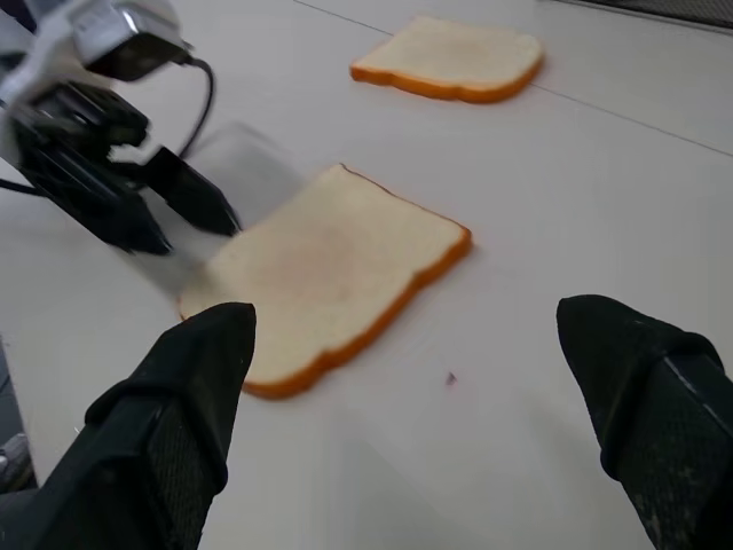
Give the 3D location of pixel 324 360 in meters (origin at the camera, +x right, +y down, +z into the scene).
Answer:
(-0.017, 0.038, 0.209)

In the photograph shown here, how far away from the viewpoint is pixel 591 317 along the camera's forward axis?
0.294 feet

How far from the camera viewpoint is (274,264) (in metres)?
0.260

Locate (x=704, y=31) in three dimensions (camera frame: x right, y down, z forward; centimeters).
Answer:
(28.5, -20.4, 37.3)

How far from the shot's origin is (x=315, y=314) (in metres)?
0.232

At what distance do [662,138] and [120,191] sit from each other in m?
0.328

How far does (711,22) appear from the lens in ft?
1.216

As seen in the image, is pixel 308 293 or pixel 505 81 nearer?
pixel 308 293

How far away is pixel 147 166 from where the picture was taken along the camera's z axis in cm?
29.4

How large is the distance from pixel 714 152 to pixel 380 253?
21.9 centimetres

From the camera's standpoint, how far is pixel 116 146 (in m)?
0.265

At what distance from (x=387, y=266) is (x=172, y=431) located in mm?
188

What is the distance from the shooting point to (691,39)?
36.9cm

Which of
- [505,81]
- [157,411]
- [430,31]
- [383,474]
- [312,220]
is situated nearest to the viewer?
[157,411]

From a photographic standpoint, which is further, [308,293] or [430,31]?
[430,31]

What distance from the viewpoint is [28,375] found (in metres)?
0.241

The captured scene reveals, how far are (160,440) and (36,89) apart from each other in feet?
0.815

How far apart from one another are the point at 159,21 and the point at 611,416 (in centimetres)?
25.4

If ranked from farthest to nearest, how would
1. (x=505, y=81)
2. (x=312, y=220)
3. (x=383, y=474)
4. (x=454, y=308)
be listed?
(x=505, y=81), (x=312, y=220), (x=454, y=308), (x=383, y=474)

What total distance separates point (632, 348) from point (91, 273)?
0.977 ft

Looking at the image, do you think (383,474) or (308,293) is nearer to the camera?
(383,474)

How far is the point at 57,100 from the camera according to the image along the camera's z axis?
235 mm

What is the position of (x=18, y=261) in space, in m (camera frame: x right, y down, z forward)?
(-0.230, -0.010, 0.301)
